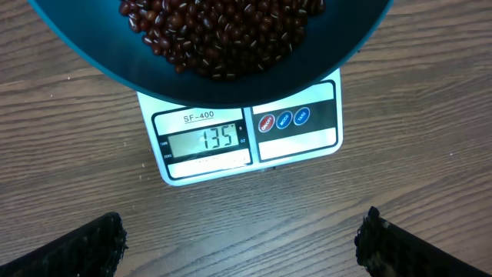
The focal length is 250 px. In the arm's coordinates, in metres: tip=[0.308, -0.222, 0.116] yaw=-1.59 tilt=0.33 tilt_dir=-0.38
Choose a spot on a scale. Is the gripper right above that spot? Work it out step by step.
Scale: at (212, 143)
Spot straight below the gripper: (230, 160)
Offset right in the image ~ -0.014 m
Offset up in the image ~ 0.015 m
Image right, in the arm's axes = (cos(yaw), sin(yaw)) = (cos(-1.59), sin(-1.59)) = (-0.019, -1.000)
Image up, in the arm's axes = (-sin(yaw), cos(yaw)) = (1.000, -0.019)
Move = offset right * image right + offset up * image up = -0.014 * (-0.019, -1.000) + 0.015 * (1.000, -0.019) = (0.015, 0.014) m
New position = tip + move = (0.308, -0.222) + (0.015, 0.014) = (0.323, -0.208) m
Length of the move = sqrt(0.015**2 + 0.014**2) = 0.021 m
Lined up (within 0.02 m)? 0.021 >= 0.02, so no
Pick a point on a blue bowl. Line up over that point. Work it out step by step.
Blue bowl: at (88, 22)
Spot straight below the gripper: (230, 160)
Offset right in the image ~ -0.070 m
Offset up in the image ~ 0.084 m
Image right, in the arm's axes = (cos(yaw), sin(yaw)) = (cos(-1.59), sin(-1.59)) = (-0.019, -1.000)
Image up, in the arm's axes = (-sin(yaw), cos(yaw)) = (1.000, -0.019)
Move = offset right * image right + offset up * image up = -0.070 * (-0.019, -1.000) + 0.084 * (1.000, -0.019) = (0.085, 0.068) m
New position = tip + move = (0.308, -0.222) + (0.085, 0.068) = (0.393, -0.154) m
Length of the move = sqrt(0.085**2 + 0.068**2) = 0.109 m
Lined up already (within 0.02 m)? 0.109 >= 0.02, so no
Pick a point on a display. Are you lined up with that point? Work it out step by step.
Display: at (192, 142)
Spot straight below the gripper: (230, 160)
Offset right in the image ~ -0.029 m
Offset up in the image ~ 0.015 m
Image right, in the arm's axes = (cos(yaw), sin(yaw)) = (cos(-1.59), sin(-1.59)) = (-0.019, -1.000)
Image up, in the arm's axes = (-sin(yaw), cos(yaw)) = (1.000, -0.019)
Move = offset right * image right + offset up * image up = -0.029 * (-0.019, -1.000) + 0.015 * (1.000, -0.019) = (0.016, 0.029) m
New position = tip + move = (0.308, -0.222) + (0.016, 0.029) = (0.324, -0.193) m
Length of the move = sqrt(0.016**2 + 0.029**2) = 0.033 m
Lined up (within 0.02 m)? 0.033 >= 0.02, so no
